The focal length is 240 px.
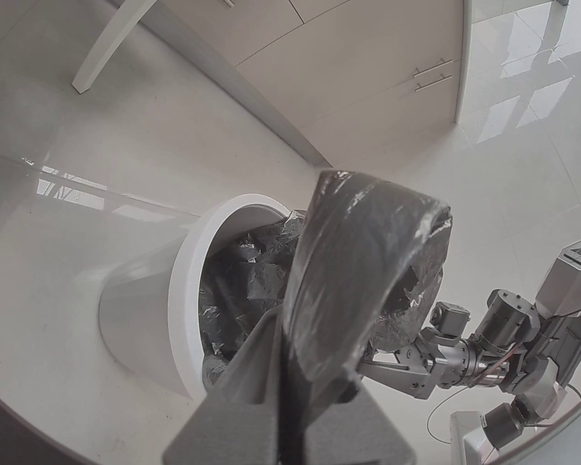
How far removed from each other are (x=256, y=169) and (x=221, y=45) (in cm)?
38.9

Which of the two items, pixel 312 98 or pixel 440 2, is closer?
pixel 440 2

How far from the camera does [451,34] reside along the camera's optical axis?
46.7cm

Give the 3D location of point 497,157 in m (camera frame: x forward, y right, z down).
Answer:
(0.824, 0.940, -0.298)

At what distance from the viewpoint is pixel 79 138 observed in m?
0.27

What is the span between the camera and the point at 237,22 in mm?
410

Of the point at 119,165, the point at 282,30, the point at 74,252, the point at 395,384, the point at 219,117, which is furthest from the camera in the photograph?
the point at 219,117

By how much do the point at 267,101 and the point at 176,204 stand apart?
0.54 meters

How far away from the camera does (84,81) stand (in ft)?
0.83

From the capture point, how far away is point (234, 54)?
0.50 metres

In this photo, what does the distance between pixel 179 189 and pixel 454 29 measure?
0.88 metres

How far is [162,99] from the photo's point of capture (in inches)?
17.28

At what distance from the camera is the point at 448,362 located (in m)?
0.23

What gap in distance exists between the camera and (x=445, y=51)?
530mm

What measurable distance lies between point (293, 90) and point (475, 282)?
1.03 m

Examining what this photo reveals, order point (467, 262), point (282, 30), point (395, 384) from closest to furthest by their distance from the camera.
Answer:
point (395, 384)
point (282, 30)
point (467, 262)

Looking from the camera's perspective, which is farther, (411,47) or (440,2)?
(411,47)

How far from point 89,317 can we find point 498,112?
5.066 feet

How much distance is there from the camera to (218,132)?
1.997 feet

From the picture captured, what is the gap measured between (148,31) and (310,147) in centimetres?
83.2

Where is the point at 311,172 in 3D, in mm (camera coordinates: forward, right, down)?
(1259, 116, -327)

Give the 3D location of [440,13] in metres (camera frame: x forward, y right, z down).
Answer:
(0.402, 0.421, -0.571)

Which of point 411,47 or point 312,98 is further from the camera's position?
point 312,98
